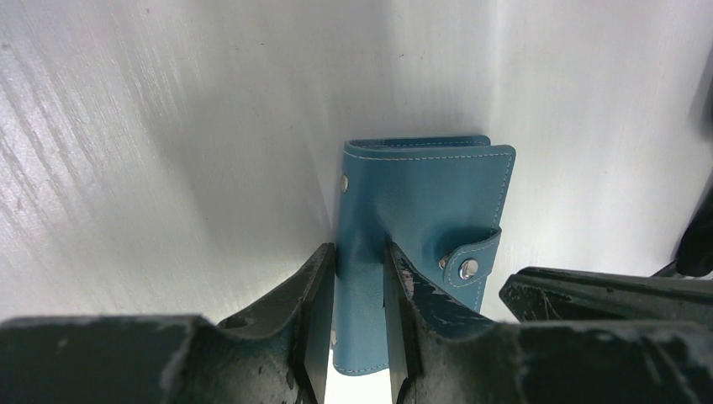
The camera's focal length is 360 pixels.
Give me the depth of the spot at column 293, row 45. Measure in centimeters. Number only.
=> 11.4
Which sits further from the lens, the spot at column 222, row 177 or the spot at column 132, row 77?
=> spot at column 222, row 177
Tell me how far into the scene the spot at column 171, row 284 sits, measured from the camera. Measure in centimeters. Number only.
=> 12.4
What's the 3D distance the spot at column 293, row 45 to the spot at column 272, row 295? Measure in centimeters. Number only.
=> 7.6
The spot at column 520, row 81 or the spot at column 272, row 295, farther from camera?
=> spot at column 520, row 81
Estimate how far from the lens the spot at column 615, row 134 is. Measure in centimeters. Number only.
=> 21.5
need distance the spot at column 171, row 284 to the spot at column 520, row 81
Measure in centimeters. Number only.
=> 16.6
